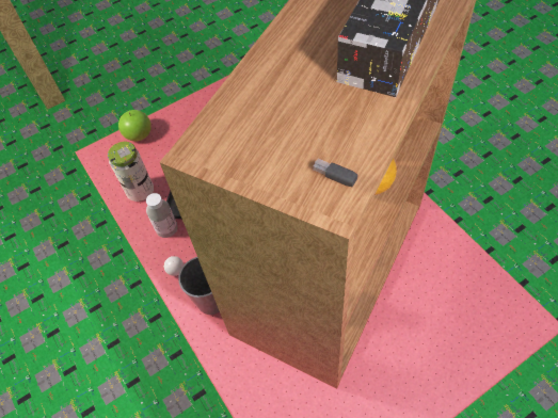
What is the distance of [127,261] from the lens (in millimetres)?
2202

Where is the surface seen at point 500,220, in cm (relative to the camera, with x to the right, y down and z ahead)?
(89.9, 4.5, 219.1)

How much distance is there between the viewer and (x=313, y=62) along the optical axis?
66.3 cm

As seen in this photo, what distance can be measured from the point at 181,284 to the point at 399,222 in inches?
18.21

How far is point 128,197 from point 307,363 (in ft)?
1.840

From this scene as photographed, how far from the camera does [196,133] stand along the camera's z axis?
24.08 inches

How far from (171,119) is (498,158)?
1.591 m

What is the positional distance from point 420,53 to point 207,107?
267 mm

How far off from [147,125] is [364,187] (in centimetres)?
85.0

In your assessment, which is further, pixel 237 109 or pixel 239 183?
pixel 237 109

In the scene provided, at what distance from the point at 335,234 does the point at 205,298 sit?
0.495m

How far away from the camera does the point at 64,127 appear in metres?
2.638

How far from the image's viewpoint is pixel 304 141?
0.595 meters

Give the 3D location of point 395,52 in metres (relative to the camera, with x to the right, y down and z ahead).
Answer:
(0.123, -0.165, 0.570)

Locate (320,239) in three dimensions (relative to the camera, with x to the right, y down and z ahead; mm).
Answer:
(42, 31, 552)

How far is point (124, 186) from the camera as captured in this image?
1170mm

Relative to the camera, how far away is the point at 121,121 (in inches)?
50.20

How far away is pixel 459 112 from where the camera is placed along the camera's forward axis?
2.522 metres

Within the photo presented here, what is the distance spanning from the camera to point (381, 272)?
1.067 meters
